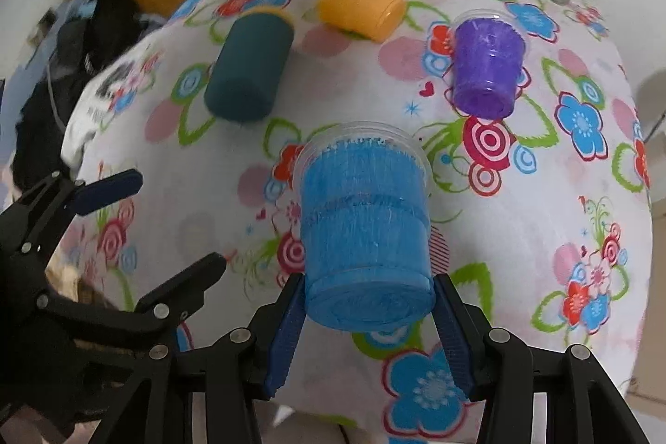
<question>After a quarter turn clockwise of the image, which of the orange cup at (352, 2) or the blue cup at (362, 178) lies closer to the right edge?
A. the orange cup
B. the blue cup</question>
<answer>A</answer>
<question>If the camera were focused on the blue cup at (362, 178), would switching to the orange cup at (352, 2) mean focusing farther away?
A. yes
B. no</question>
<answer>A</answer>
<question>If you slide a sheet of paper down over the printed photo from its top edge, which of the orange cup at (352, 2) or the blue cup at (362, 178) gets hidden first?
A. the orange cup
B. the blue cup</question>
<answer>A</answer>
